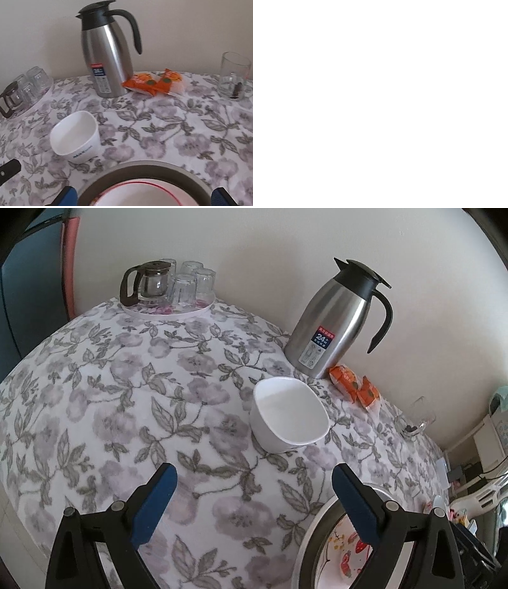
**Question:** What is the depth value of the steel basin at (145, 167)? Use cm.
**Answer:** about 22.3 cm

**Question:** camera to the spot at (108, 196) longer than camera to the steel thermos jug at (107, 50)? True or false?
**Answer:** false

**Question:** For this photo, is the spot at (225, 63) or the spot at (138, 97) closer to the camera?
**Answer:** the spot at (225, 63)

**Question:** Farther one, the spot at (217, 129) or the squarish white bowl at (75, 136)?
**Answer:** the squarish white bowl at (75, 136)

